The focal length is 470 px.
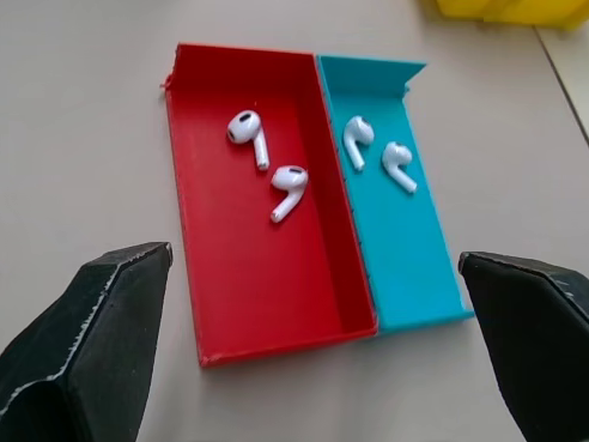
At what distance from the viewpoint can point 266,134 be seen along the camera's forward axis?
25.5 cm

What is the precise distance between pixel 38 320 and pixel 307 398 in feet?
0.55

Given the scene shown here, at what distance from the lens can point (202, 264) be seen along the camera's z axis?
21.8cm

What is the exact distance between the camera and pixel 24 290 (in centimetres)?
19.1

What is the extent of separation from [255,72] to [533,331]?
0.20 meters

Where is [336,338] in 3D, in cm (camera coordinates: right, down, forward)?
(1.8, 4.9, 19.5)

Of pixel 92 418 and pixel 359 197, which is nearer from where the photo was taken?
pixel 92 418

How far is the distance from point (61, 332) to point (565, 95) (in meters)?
0.41

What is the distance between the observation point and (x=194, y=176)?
0.765 ft

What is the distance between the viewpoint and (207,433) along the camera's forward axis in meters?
0.19

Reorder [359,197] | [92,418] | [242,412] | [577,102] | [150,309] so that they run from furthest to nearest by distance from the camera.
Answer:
[577,102], [359,197], [242,412], [150,309], [92,418]

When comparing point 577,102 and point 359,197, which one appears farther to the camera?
point 577,102

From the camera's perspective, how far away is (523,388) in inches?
3.20

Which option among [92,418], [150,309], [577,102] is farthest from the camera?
[577,102]

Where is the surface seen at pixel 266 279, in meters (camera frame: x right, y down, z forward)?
(-0.013, 0.028, 0.226)

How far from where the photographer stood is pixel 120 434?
6.9 cm

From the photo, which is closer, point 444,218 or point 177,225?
point 177,225

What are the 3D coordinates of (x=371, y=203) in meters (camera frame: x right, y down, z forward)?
(0.043, -0.010, 0.265)

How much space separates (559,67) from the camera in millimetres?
379

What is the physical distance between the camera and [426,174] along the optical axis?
0.939ft

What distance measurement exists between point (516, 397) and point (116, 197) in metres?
0.19

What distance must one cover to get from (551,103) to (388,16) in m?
0.14

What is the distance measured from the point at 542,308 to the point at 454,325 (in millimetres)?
188
